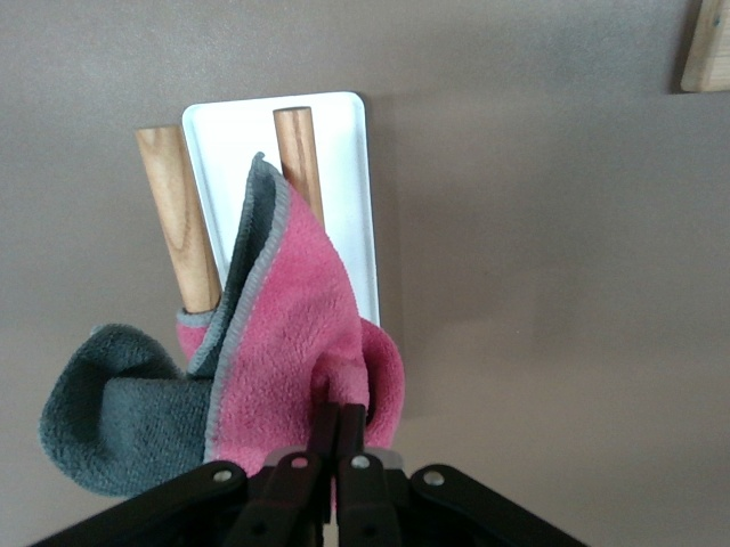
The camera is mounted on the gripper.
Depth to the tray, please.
269 millimeters.
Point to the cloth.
(291,342)
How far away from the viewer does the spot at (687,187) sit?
286 millimeters.
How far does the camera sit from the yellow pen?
I can't see the yellow pen here.
